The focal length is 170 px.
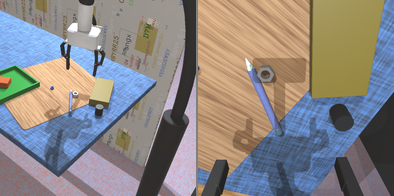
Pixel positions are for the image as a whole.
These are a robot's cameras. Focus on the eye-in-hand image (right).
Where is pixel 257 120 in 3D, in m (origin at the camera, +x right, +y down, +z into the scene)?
(-0.061, 0.036, 0.267)

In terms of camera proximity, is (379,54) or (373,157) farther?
(373,157)

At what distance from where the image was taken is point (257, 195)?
0.367 metres

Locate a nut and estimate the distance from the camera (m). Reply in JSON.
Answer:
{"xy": [263, 77], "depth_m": 0.226}

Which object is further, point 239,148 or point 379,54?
point 239,148

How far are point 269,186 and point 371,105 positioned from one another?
25.4 centimetres

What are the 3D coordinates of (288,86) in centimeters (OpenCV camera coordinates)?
(-1.1, -1.6, 24.1)

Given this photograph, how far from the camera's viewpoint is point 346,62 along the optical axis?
20.4 centimetres

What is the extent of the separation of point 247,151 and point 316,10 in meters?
0.244

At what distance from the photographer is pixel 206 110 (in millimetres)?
253

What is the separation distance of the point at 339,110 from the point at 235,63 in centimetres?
15.5

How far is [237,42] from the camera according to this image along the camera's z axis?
208 mm

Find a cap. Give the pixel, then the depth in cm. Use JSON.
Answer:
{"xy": [341, 117], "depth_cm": 23.6}

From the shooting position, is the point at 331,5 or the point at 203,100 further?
the point at 203,100

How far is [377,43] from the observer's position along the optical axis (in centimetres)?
22.1

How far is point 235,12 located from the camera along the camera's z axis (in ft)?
0.628

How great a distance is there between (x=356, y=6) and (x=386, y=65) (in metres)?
0.098

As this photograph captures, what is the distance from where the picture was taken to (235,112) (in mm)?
258

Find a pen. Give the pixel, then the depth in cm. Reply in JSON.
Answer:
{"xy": [263, 97], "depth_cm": 23.5}

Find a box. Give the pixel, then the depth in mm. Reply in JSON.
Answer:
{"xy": [342, 46], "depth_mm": 195}

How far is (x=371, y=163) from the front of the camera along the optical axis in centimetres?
151.7
